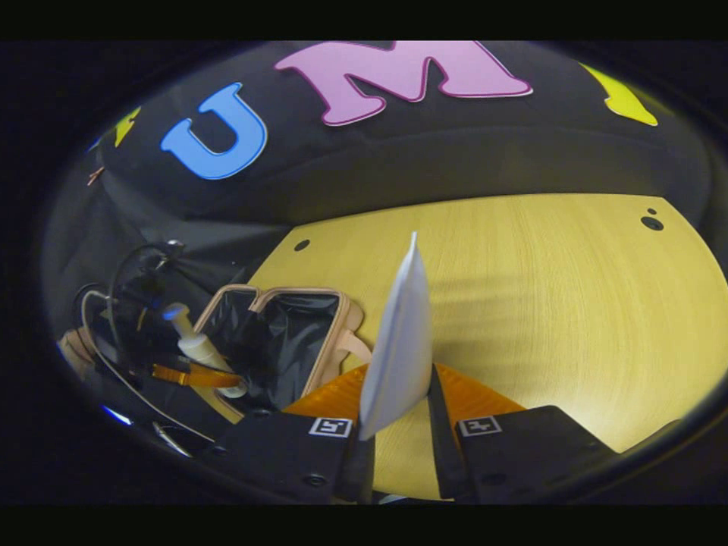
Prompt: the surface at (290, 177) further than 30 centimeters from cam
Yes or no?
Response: Yes

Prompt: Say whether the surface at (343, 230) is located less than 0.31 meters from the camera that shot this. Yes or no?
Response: No

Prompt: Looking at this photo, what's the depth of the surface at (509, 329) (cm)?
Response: 23.6 centimeters

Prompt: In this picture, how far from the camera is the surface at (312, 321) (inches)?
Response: 14.7 inches

